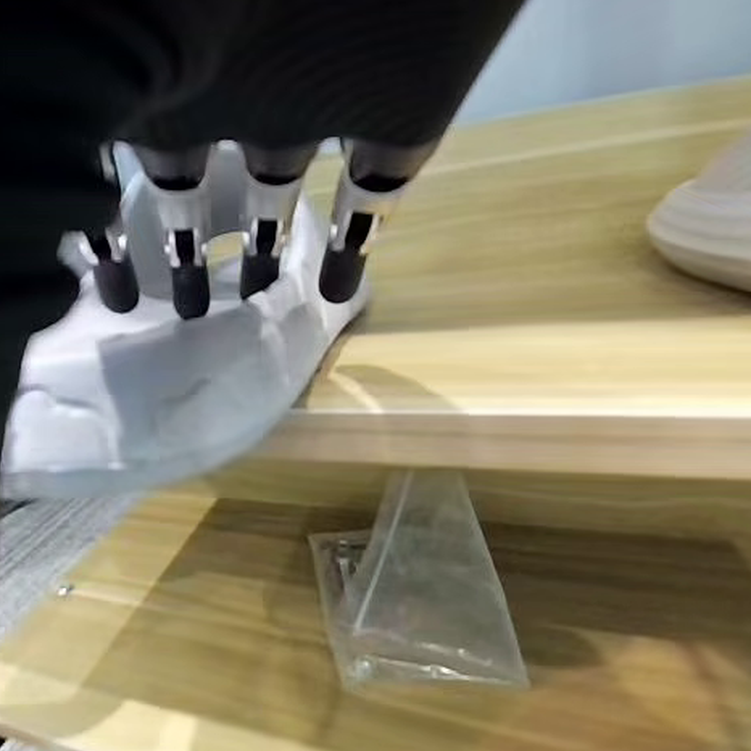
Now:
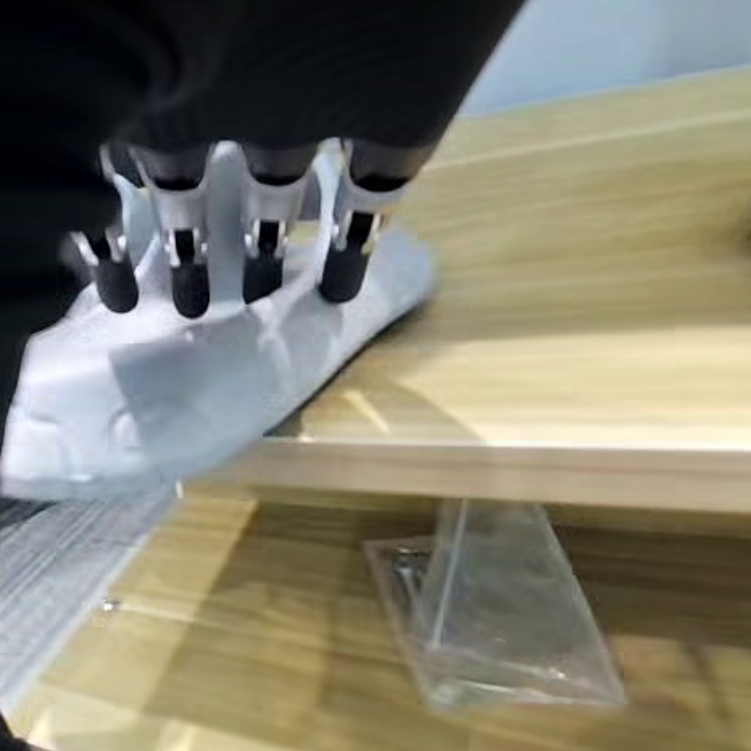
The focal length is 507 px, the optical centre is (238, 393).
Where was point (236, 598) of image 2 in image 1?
[183, 585]
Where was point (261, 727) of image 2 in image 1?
[190, 701]
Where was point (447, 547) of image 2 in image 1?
[382, 537]
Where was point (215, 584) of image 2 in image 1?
[166, 572]
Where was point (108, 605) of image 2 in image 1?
[63, 590]
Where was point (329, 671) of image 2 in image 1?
[260, 651]
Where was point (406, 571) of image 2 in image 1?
[344, 561]
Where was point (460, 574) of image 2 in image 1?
[391, 563]
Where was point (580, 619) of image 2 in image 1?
[496, 606]
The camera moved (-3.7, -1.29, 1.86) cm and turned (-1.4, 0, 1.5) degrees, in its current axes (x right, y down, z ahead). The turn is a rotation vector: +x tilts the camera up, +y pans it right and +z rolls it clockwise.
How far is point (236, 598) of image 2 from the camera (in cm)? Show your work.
Same point in image 1: (183, 585)
Lens distortion: small
Without the rotation = (183, 585) rotated by (1.4, 0, -1.5) degrees = (188, 572)
Parallax in x = 188 − 236 = -48 px
Pixels from centre = 188 − 238 = -50 px
Depth = (focal length × move right − pixels from centre × move ahead) / parallax = (507 × (-3.7) − (-50) × 1.86) / (-48) = (-1875.9 − (-93)) / (-48) = -1782.9 / (-48) = 37.1 cm
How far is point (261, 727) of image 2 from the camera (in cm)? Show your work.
Same point in image 1: (190, 701)
Lens distortion: small
Without the rotation = (190, 701) rotated by (1.4, 0, -1.5) degrees = (198, 685)
Parallax in x = 198 − 261 = -63 px
Pixels from centre = 198 − 238 = -40 px
Depth = (focal length × move right − pixels from centre × move ahead) / parallax = (507 × (-3.7) − (-40) × 1.86) / (-63) = (-1875.9 − (-74.4)) / (-63) = -1801.5 / (-63) = 28.6 cm
